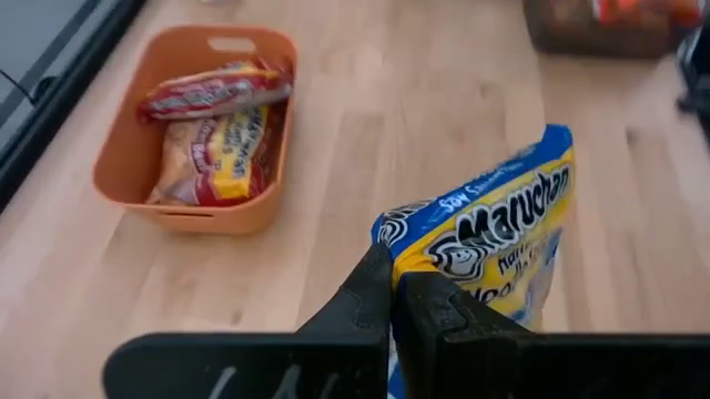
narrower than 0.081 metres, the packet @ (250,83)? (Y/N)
Y
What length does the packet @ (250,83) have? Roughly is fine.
0.14 metres
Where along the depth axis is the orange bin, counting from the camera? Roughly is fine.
0.36 metres
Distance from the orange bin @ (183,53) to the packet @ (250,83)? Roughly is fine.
0.11 metres
